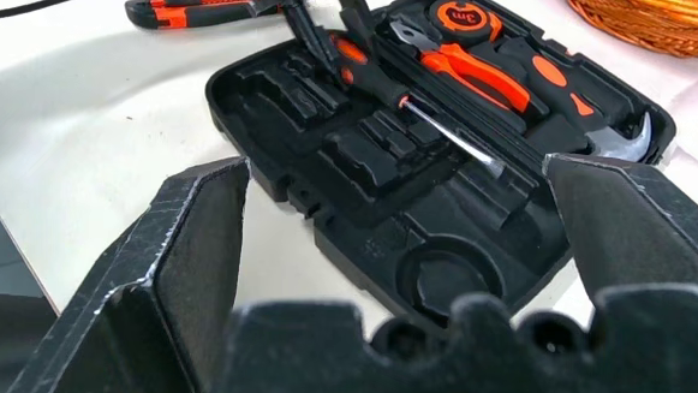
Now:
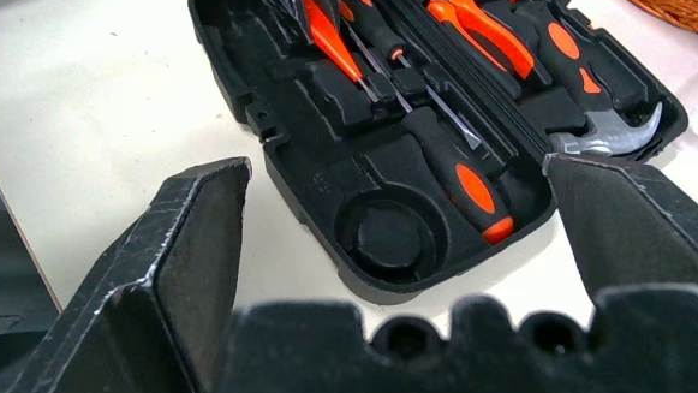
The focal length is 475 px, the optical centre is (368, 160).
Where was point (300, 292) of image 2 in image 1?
hidden
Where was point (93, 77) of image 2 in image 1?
[114, 159]
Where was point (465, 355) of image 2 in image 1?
on the gripper
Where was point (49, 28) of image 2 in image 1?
[70, 117]
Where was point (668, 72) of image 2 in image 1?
[653, 94]
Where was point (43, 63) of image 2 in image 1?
[67, 150]
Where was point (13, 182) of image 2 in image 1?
[49, 267]
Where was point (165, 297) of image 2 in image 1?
on the gripper
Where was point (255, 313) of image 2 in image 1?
on the gripper
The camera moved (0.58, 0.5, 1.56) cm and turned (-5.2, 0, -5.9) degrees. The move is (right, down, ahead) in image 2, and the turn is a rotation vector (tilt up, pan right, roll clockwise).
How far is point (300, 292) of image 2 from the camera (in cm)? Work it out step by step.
Match in image 1: hidden, so can't triangulate
Depth by eye ≈ 22.5 cm
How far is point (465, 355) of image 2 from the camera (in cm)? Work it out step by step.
Match in image 1: it moves with the camera, so can't triangulate
Depth by eye ≈ 5.4 cm
